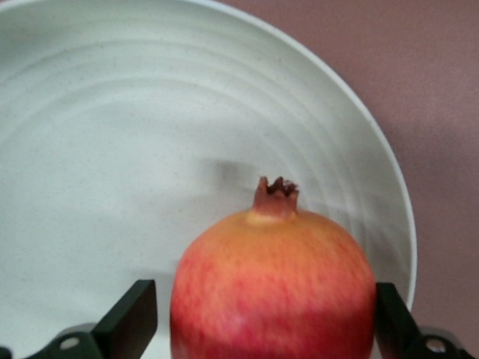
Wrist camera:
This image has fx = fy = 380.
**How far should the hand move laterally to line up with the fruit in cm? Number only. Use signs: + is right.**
+0.4

